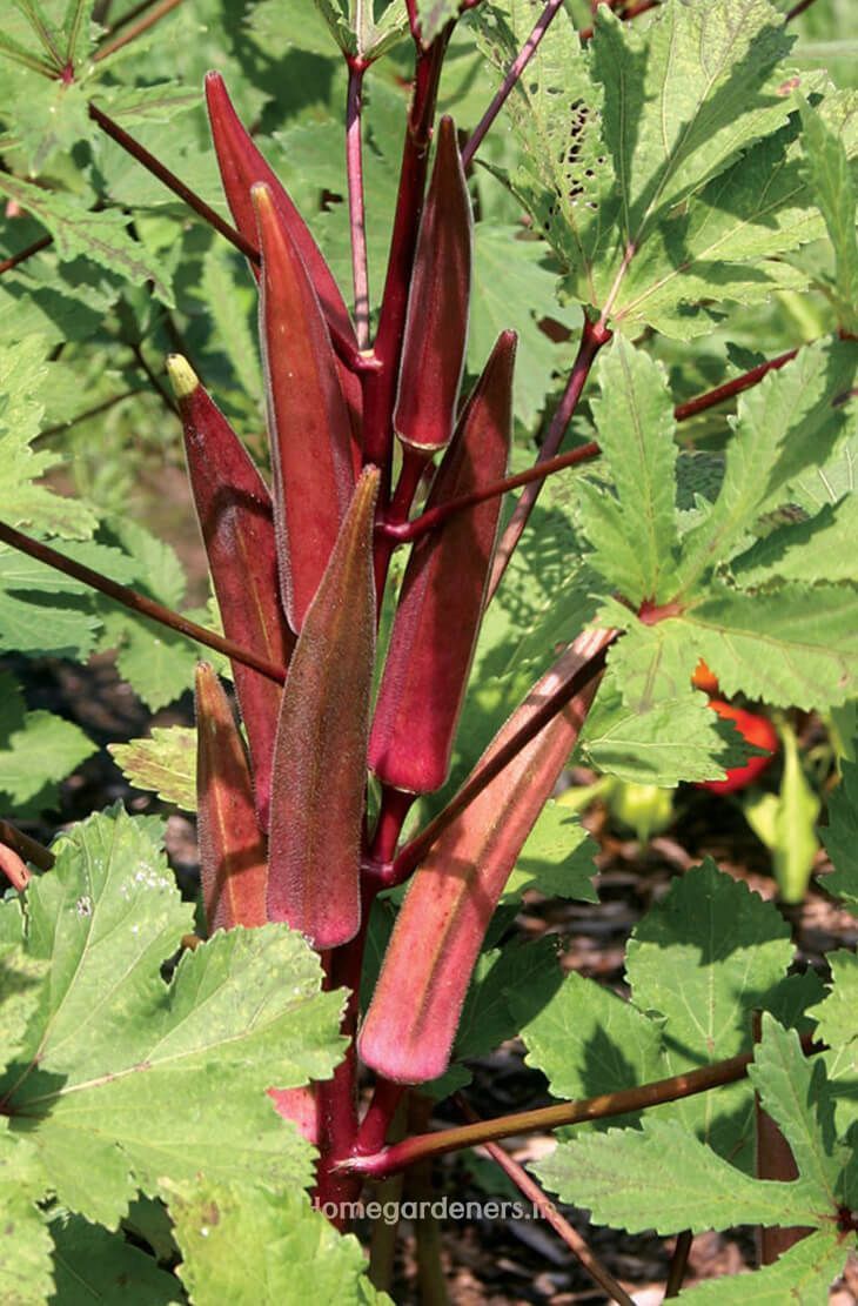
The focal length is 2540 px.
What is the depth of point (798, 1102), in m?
0.74
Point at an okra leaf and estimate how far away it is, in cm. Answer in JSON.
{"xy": [635, 479], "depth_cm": 68.5}
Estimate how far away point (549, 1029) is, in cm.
87.2
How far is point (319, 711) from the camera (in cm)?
76.3
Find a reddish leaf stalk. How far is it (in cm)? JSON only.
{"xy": [557, 1113], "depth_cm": 78.2}
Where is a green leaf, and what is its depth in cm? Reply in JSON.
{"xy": [709, 986], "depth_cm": 89.3}
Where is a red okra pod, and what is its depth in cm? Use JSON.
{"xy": [327, 742], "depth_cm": 76.6}
